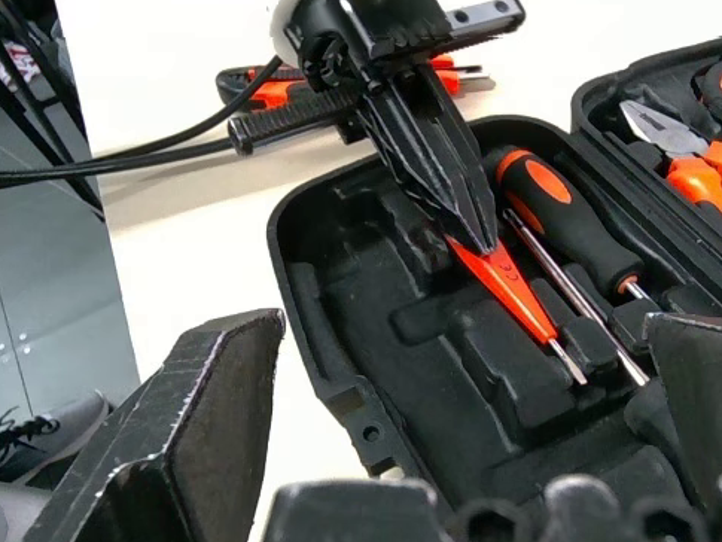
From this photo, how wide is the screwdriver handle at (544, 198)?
2.1 cm
